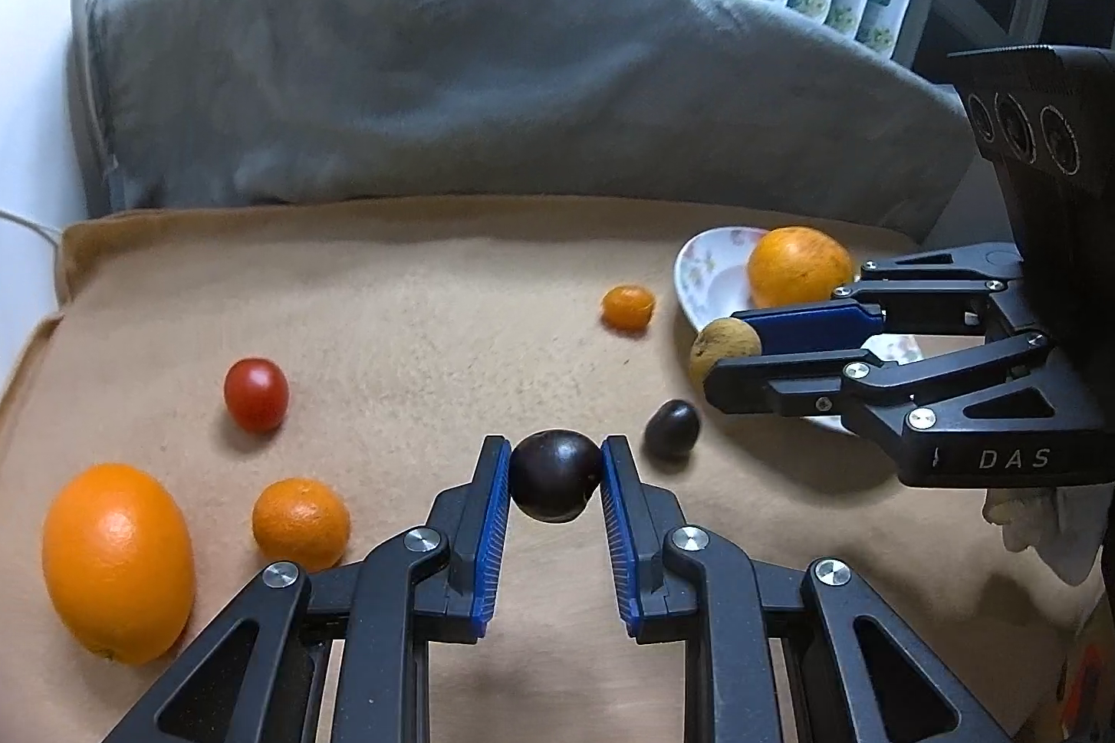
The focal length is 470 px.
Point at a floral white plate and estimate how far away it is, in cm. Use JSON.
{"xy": [712, 281], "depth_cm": 27.7}
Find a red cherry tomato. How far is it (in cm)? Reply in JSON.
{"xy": [256, 388], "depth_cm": 16.7}
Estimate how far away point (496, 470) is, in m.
0.103
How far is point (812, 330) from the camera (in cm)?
14.7
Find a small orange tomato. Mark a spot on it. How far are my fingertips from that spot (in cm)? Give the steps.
Where the fingertips would meet: at (555, 452), depth ≈ 13.1 cm
Small orange tomato: at (626, 308), depth ≈ 25.1 cm
Ahead = object depth - fingertip depth = 25.1 - 13.1 = 12.0 cm
Right of the fingertips ≈ 3.8 cm
Down from the fingertips ≈ -4.6 cm
Total distance = √(ahead² + right² + down²) = √(12.0² + 3.8² + (-4.6)²) = 13.4 cm
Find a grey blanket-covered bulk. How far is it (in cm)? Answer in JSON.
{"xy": [260, 73], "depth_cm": 21.4}
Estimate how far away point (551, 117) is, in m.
0.263
